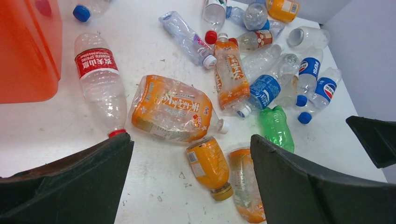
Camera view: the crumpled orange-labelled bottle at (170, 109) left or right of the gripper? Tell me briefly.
Confirmed: left.

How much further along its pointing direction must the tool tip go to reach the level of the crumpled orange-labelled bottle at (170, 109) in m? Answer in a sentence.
I'd say 0.162 m.

